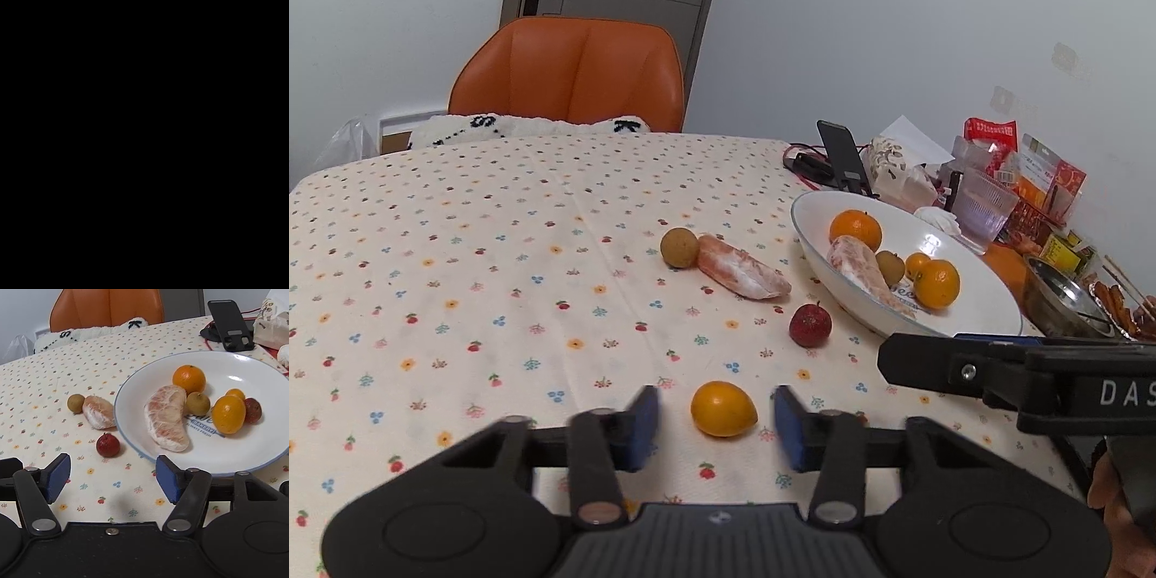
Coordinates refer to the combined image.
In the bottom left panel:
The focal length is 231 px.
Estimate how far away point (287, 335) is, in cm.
30.4
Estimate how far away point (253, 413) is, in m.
0.208
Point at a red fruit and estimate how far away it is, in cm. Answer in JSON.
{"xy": [252, 410], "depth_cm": 20.8}
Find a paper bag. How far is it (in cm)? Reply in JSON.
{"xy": [276, 327], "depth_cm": 31.3}
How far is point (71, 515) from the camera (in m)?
0.190
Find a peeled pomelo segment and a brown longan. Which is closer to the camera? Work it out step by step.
Peeled pomelo segment: pixel (99, 413), depth ≈ 27.0 cm
Brown longan: pixel (76, 403), depth ≈ 30.8 cm
Depths: 27.0 < 30.8
Closer to the camera: peeled pomelo segment
